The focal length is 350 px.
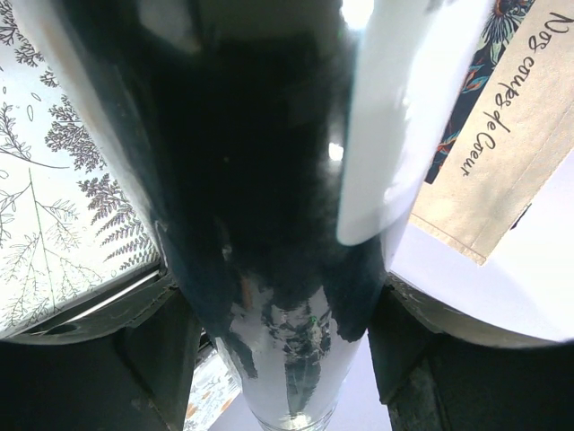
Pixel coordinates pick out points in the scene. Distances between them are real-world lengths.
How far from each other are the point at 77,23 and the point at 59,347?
0.148ft

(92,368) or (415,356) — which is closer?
(92,368)

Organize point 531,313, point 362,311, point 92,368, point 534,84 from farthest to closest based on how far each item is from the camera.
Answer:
1. point 531,313
2. point 534,84
3. point 362,311
4. point 92,368

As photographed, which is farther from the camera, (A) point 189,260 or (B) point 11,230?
(B) point 11,230

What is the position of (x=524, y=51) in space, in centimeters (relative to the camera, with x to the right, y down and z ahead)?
(23.9, -16.9, 35.0)

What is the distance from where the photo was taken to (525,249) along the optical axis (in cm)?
70.4

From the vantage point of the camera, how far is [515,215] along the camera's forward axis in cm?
38.8

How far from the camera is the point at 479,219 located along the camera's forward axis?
417 millimetres

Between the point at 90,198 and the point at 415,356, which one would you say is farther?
the point at 90,198

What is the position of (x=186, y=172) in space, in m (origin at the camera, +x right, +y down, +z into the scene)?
(-0.017, -0.008, 0.057)

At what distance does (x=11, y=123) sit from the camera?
188 millimetres

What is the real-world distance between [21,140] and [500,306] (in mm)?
990

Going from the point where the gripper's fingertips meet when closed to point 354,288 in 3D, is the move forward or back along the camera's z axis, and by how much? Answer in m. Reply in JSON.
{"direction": "back", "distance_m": 0.061}

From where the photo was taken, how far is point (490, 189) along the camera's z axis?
1.314ft

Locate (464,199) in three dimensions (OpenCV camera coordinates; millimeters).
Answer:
(214, -23, 422)

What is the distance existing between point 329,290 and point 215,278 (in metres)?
0.026

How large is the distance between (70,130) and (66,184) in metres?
0.038

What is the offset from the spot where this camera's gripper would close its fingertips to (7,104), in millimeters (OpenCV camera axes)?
(-146, -79, 33)

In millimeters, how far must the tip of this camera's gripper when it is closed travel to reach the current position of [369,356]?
913

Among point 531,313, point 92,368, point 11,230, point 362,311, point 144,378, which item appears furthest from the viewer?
point 531,313

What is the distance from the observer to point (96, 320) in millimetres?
79

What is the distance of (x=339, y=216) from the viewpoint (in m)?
0.067

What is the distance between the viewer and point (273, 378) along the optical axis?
0.111m

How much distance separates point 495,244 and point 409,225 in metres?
0.498

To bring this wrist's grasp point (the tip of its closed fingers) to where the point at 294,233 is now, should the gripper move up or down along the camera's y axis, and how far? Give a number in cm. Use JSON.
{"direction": "up", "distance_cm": 1.7}

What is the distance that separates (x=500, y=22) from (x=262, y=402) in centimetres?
42.1

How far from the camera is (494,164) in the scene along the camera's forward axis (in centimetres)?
39.1
